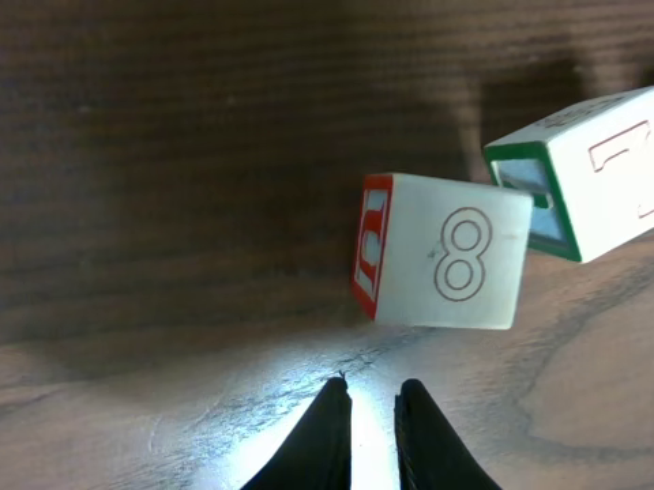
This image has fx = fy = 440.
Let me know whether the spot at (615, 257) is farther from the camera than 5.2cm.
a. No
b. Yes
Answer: b.
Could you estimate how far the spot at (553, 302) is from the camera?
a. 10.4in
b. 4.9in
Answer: b.
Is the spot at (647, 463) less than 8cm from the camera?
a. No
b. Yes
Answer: a.
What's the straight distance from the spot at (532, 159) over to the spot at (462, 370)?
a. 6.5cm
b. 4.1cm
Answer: a.
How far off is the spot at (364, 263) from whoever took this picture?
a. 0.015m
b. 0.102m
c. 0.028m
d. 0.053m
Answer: b.
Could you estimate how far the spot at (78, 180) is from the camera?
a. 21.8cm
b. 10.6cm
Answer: b.
